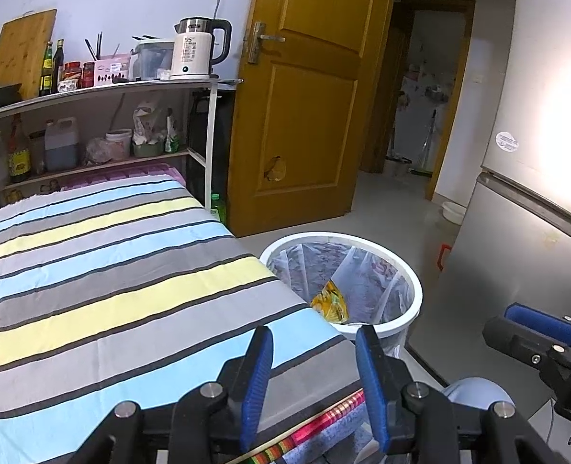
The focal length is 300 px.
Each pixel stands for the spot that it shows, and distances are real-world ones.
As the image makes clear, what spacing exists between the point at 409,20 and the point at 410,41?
0.818ft

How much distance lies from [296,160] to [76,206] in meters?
1.095

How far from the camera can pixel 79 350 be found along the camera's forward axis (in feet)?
0.622

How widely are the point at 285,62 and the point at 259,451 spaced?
1281 millimetres

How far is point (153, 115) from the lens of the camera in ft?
3.504

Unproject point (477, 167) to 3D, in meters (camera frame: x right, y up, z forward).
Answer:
(1.513, 0.552, 1.950)

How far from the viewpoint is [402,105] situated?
2806 millimetres

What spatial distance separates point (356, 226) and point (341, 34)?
3.490 feet

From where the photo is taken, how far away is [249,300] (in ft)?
0.920

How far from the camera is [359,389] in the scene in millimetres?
194

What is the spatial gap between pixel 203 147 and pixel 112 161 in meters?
0.406

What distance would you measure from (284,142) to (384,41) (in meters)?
0.842

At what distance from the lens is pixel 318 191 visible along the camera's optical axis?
5.124 ft

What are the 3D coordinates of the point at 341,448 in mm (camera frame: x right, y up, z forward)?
(55, -229, 246)

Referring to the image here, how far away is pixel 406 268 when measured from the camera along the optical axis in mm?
439

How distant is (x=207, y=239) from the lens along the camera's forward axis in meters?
0.371

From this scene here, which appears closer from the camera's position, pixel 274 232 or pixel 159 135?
pixel 159 135

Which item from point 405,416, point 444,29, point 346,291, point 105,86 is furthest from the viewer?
point 444,29

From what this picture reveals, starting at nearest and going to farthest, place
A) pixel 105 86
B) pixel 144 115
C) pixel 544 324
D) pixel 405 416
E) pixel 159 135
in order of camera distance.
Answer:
pixel 405 416 → pixel 544 324 → pixel 105 86 → pixel 144 115 → pixel 159 135

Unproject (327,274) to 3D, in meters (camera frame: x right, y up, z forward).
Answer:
(0.077, -0.078, 0.533)

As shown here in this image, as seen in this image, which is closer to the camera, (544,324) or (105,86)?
(544,324)

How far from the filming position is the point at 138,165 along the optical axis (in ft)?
3.918
